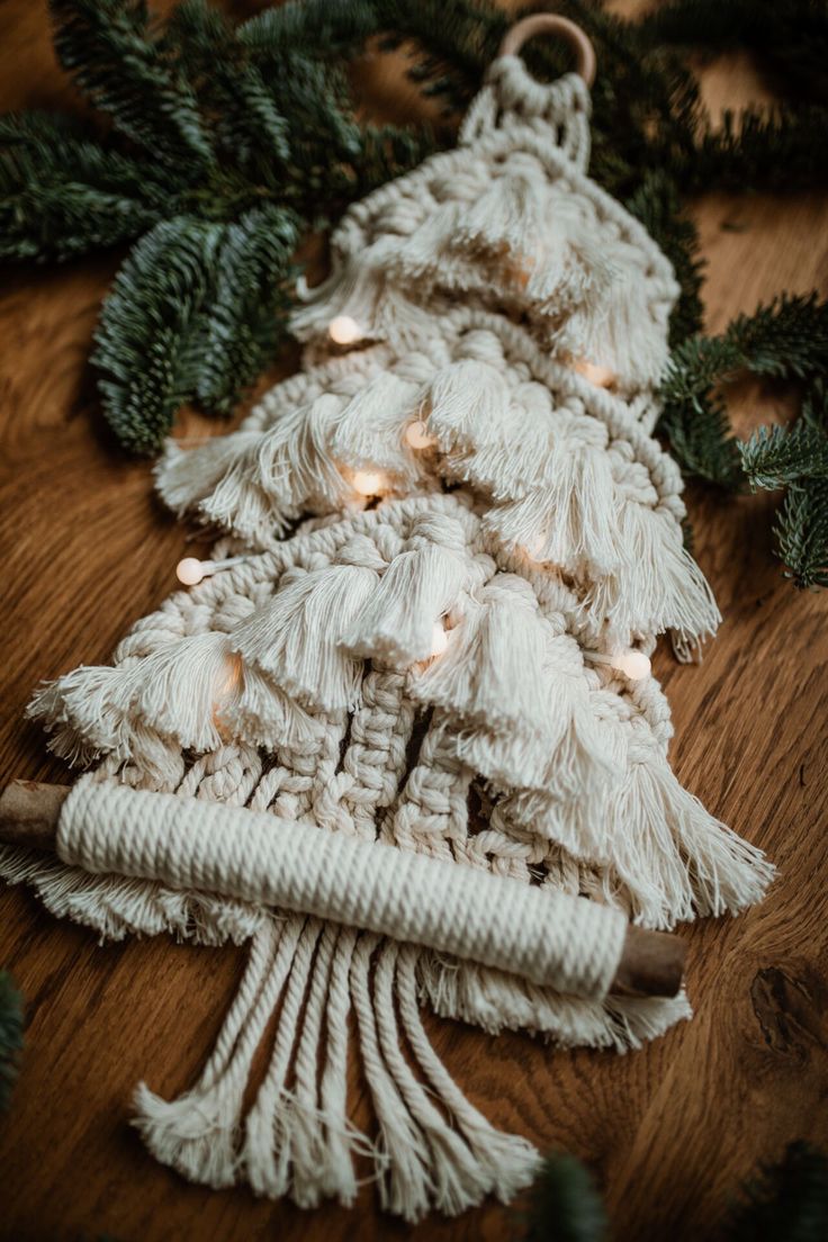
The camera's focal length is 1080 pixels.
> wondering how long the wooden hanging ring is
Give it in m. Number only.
0.042
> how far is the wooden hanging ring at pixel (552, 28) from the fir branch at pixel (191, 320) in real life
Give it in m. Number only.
0.227
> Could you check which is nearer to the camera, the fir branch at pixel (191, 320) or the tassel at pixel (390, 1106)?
tassel
